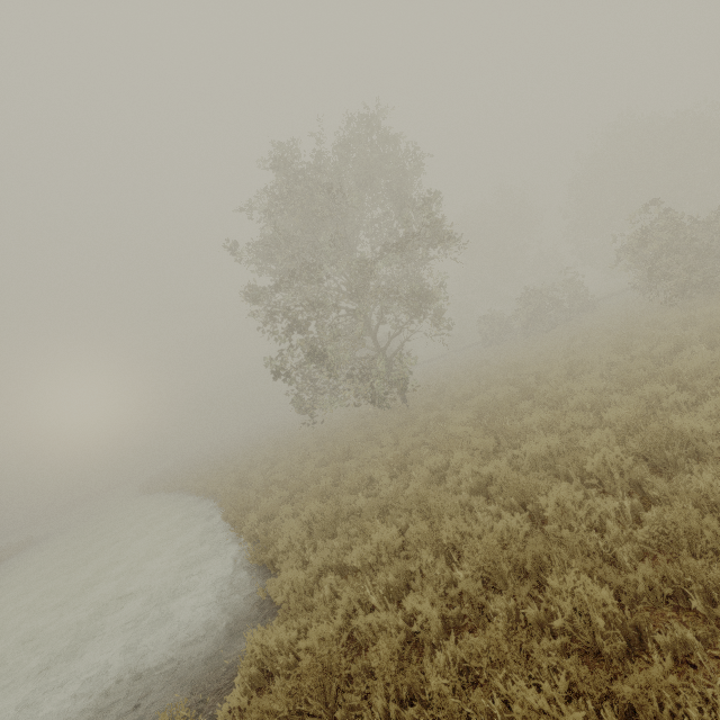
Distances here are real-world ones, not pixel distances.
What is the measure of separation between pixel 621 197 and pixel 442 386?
27975mm

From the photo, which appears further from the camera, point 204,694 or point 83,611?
point 83,611

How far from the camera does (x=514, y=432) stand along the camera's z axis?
8.48m

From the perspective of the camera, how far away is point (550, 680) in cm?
311

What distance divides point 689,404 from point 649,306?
14.7 metres

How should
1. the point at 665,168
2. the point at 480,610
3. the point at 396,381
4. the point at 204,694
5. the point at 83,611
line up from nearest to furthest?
the point at 480,610
the point at 204,694
the point at 83,611
the point at 396,381
the point at 665,168

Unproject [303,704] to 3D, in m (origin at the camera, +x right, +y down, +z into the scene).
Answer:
(-0.57, 3.48, 3.63)

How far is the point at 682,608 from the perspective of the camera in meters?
3.43

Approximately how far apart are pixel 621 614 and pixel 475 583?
1527 millimetres

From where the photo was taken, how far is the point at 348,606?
491 centimetres

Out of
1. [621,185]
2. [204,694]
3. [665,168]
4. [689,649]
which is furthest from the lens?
[621,185]

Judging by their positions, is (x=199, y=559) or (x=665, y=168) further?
(x=665, y=168)

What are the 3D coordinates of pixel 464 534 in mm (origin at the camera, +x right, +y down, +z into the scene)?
(1531, 2574, 5297)

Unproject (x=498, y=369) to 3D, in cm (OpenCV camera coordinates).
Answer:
(674, 46, 1747)

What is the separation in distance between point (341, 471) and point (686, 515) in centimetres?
892

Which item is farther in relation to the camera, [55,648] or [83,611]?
[83,611]

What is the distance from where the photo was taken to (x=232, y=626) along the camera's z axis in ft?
21.0

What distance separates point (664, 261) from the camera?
15102mm

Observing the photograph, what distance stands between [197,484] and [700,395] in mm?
23016

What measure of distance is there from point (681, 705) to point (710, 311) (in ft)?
50.2

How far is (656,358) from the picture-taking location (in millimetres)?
9906

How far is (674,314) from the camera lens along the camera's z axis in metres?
13.2
